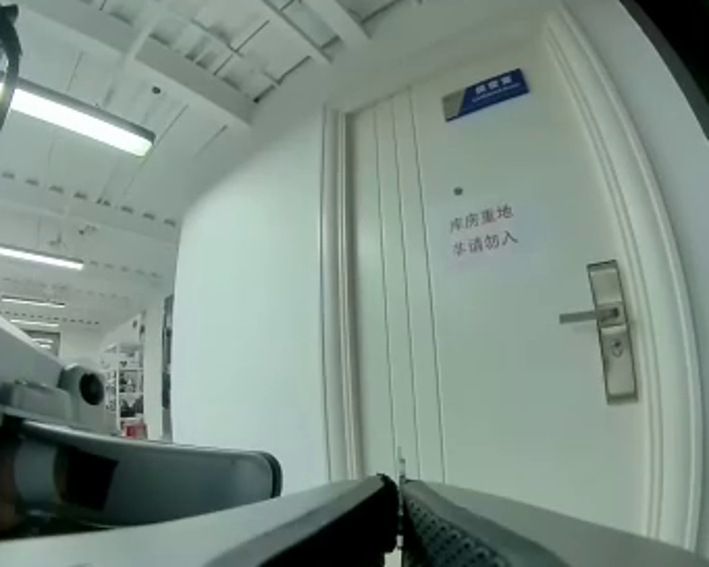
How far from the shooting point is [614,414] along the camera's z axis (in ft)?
1.659

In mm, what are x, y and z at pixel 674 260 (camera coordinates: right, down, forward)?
(658, -73, 463)

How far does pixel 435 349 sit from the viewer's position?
2.739ft

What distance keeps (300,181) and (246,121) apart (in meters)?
0.976

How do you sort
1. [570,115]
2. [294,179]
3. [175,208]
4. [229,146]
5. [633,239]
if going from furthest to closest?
1. [175,208]
2. [229,146]
3. [294,179]
4. [570,115]
5. [633,239]

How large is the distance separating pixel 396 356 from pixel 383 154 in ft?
2.421

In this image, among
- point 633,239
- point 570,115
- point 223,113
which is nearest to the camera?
point 633,239

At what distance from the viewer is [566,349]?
61.5 centimetres

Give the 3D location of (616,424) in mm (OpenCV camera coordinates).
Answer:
(566, 295, 495)

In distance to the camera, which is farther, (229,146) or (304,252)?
(229,146)

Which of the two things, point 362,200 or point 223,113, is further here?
point 223,113

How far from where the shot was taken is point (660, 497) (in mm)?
369

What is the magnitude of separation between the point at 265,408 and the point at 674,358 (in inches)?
52.06

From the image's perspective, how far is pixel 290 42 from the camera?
1.597m

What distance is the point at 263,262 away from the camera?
141.9cm

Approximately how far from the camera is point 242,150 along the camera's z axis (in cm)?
191.2

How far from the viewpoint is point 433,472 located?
745mm

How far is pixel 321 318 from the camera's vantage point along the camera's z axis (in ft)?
3.542

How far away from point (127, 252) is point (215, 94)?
2399 millimetres

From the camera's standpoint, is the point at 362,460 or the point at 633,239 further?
the point at 362,460

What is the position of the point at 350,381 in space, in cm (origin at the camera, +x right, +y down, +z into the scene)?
(-1.7, 31.1, 97.1)

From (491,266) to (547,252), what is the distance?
0.151 meters

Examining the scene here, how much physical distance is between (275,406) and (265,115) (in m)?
1.681
